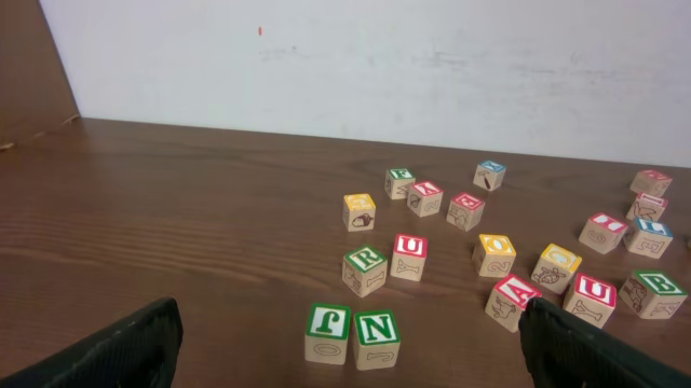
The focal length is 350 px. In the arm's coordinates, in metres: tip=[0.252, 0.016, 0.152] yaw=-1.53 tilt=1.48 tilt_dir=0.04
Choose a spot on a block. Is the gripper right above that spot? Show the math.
Block: pixel (651, 294)
Spot straight below the gripper: below the image
Error right in the image: about 0.271 m
Error up in the image: about 0.149 m
Image right, in the arm's axes = (cos(yaw), sin(yaw)) = (cos(-1.53), sin(-1.53)) = (0.041, -0.999)
Image up, in the arm's axes = (-sin(yaw), cos(yaw)) = (0.999, 0.041)
Move = error right * image right + error up * image up = 0.271 * (0.041, -0.999) + 0.149 * (0.999, 0.041) = (0.160, -0.265) m
Target = tip + move = (0.252, 0.016) + (0.160, -0.265) = (0.412, -0.249) m
Length of the move = sqrt(0.160^2 + (-0.265)^2) = 0.310 m
Lined up (within 0.02 m)? 0.310 >= 0.02, so no
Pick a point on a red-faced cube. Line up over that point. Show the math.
Red-faced cube: pixel (408, 259)
Spot straight below the gripper: below the image
Error right in the image: about 0.065 m
Error up in the image: about 0.184 m
Image right, in the arm's axes = (cos(yaw), sin(yaw)) = (cos(-1.53), sin(-1.53)) = (0.041, -0.999)
Image up, in the arm's axes = (-sin(yaw), cos(yaw)) = (0.999, 0.041)
Move = error right * image right + error up * image up = 0.065 * (0.041, -0.999) + 0.184 * (0.999, 0.041) = (0.186, -0.057) m
Target = tip + move = (0.252, 0.016) + (0.186, -0.057) = (0.438, -0.041) m
Length of the move = sqrt(0.186^2 + (-0.057)^2) = 0.195 m
Already lined up (within 0.02 m)? 0.195 >= 0.02, so no
